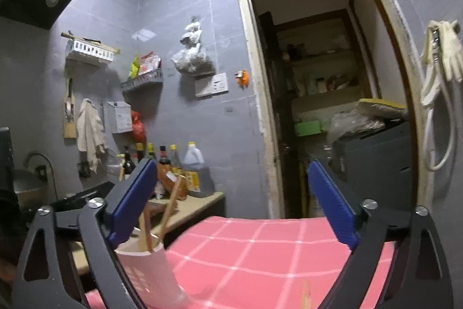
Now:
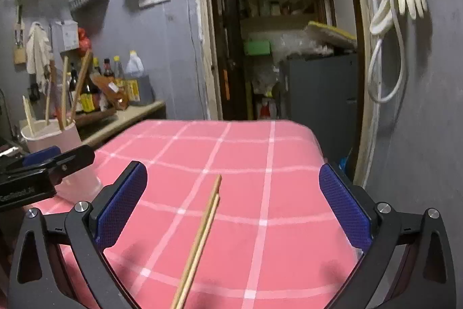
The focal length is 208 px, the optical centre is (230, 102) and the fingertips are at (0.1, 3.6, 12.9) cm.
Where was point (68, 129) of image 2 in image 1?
[158, 251]
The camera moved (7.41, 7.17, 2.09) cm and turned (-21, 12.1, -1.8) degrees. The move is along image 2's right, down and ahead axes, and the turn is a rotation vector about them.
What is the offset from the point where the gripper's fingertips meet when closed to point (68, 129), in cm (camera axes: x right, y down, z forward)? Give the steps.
Match in image 1: (158, 251)
Lens distortion: too large to triangulate
Estimated depth: about 22.2 cm
Right of the camera: about -22.6 cm
Down from the camera: about 3.7 cm
From the fingertips = (right, down, depth) - fingertips = (-22.6, 3.7, 22.2) - (0.1, 3.6, 12.9) = (-22.7, 0.1, 9.3) cm
Between the fingers? no
